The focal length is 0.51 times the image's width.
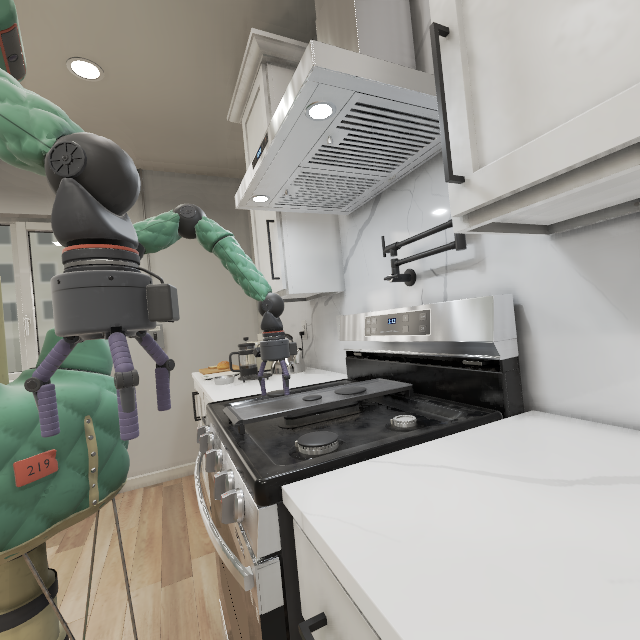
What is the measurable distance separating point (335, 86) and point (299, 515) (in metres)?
0.782

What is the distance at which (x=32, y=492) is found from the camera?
573 millimetres

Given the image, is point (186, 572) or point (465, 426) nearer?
point (465, 426)

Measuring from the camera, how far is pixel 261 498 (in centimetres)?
54.4

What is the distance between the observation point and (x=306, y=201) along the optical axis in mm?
1311

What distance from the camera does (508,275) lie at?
2.767ft

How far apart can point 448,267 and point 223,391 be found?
1.063m

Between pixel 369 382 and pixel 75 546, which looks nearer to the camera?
pixel 369 382

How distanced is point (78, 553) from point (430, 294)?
94.26 inches

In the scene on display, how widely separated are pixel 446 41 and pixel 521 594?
78.4 centimetres

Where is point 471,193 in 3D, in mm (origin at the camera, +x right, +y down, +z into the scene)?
(254, -212, 567)

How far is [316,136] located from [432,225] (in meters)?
0.447

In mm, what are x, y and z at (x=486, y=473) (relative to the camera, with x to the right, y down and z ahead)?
(258, 238, 524)

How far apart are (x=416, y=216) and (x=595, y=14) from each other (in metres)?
0.721

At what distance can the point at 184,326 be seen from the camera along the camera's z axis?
9.612 ft

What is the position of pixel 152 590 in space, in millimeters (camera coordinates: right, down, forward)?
(-788, 1273, 1589)

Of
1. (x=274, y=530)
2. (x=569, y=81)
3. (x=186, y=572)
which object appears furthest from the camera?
(x=186, y=572)

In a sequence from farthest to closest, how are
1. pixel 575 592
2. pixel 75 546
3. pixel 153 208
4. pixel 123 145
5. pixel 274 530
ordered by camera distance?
pixel 153 208, pixel 123 145, pixel 75 546, pixel 274 530, pixel 575 592

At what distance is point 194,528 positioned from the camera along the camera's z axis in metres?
2.070

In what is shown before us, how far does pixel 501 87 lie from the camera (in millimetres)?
514

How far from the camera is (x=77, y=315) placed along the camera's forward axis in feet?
0.939

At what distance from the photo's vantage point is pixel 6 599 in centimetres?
63.7

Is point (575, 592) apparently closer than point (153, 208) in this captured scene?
Yes
